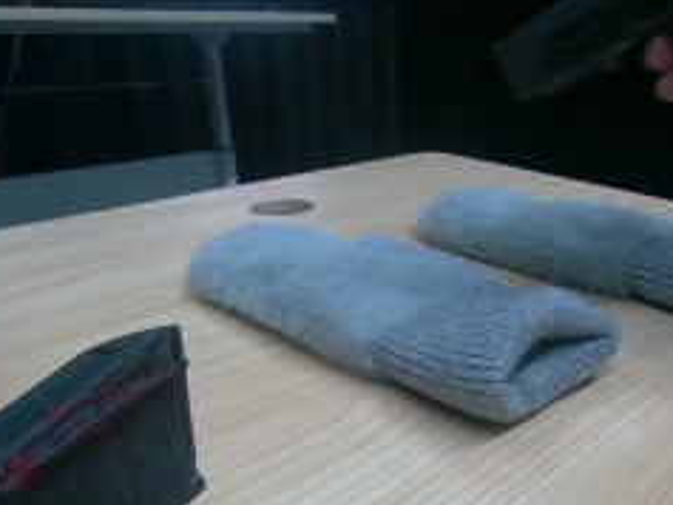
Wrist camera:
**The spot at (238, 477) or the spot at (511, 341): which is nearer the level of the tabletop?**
The spot at (238, 477)

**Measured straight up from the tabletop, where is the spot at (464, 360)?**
Around 0.027 metres

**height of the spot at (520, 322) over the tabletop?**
Around 0.037 metres

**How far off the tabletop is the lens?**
Around 0.133 metres

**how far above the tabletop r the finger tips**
Around 0.076 metres

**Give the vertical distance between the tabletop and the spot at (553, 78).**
Around 0.115 metres

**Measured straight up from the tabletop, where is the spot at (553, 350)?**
Around 0.019 metres

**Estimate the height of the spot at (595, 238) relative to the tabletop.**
Around 0.026 metres

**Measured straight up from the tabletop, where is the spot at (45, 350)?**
Around 0.000 metres

